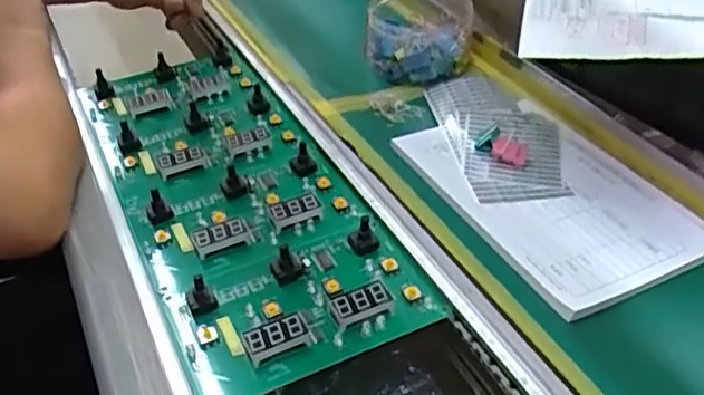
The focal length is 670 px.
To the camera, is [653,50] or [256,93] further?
[256,93]

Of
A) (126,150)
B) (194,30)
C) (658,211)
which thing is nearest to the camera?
(658,211)

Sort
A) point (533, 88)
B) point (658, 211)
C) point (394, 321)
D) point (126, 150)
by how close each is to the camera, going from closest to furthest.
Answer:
point (394, 321), point (658, 211), point (126, 150), point (533, 88)

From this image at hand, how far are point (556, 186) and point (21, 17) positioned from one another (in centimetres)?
50.0

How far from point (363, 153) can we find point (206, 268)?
0.508 feet

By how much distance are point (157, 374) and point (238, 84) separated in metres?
0.323

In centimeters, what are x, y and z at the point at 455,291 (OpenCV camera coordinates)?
(6.5, 6.0, 42.8)

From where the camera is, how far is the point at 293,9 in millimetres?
870

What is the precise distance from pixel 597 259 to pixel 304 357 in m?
0.199

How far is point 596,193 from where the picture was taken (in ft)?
1.624

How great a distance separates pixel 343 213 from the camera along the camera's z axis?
494mm

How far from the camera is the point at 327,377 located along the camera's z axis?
19.79 inches

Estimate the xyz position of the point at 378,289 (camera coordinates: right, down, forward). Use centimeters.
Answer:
(1.7, 5.8, 42.3)

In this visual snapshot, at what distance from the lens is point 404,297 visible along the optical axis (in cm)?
43.2

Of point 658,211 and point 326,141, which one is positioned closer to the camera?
point 658,211

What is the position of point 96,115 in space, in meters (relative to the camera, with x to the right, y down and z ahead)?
(-0.233, -0.075, 0.599)

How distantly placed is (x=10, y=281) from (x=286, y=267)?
15.79 inches

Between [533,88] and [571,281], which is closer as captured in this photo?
[571,281]

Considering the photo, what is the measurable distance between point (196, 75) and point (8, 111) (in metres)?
0.222

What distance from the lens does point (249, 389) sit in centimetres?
38.1

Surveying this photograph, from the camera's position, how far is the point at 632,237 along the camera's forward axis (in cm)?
46.0

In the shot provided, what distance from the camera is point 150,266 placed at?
0.459 metres

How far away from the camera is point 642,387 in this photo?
1.243 feet
